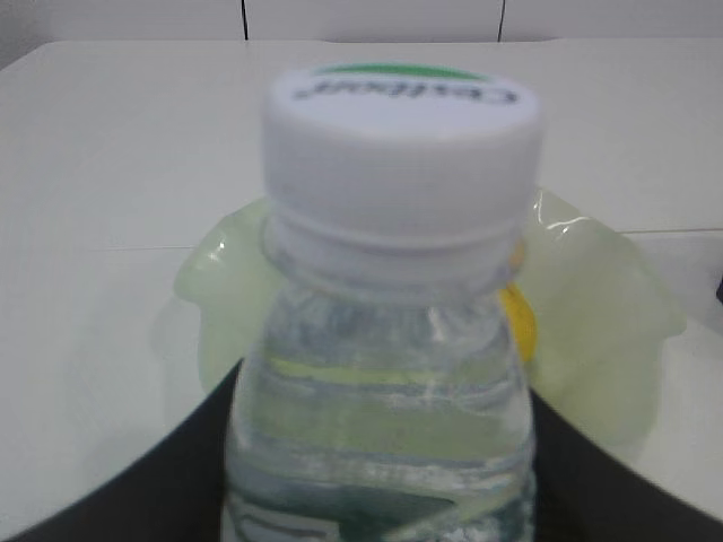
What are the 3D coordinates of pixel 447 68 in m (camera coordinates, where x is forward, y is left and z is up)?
(0.712, -0.110, 0.235)

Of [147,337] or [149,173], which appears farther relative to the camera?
[149,173]

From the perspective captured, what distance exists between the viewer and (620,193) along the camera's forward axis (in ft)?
1.473

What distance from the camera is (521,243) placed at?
32.4 cm

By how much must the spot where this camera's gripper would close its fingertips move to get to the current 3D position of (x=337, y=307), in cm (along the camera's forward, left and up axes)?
(18.2, 1.6, 0.2)

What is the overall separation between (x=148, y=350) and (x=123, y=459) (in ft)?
0.218

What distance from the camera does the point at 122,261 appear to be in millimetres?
360

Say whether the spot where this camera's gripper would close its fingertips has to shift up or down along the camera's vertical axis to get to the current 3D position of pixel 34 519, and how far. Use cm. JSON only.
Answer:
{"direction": "down", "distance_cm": 6.9}

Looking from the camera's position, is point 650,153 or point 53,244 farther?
point 650,153

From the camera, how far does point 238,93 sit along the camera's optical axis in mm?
657

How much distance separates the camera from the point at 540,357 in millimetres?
281

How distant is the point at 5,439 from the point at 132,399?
52 millimetres

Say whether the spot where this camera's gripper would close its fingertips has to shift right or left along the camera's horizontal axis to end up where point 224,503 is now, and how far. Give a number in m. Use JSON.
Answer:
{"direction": "left", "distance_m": 0.023}

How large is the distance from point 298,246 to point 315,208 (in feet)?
0.083

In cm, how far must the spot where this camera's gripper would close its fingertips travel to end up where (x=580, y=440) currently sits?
4.7

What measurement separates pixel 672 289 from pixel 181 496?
34.3 centimetres

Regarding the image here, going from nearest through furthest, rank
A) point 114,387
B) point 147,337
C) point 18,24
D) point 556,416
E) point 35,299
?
point 556,416
point 114,387
point 147,337
point 35,299
point 18,24

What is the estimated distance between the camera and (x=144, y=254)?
36.7 cm

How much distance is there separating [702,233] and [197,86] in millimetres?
554

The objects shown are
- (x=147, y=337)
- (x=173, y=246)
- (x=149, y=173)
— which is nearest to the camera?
(x=147, y=337)

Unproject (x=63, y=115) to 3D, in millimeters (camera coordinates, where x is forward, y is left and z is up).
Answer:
(587, 312, 143)

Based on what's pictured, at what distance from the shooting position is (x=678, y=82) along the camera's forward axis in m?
0.703

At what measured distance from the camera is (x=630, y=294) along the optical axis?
0.863 ft

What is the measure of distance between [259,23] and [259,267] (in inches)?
27.02

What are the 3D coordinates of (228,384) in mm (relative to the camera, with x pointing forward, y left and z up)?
(103, 25, -24)

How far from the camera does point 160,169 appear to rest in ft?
1.569

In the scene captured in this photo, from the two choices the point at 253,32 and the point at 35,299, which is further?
the point at 253,32
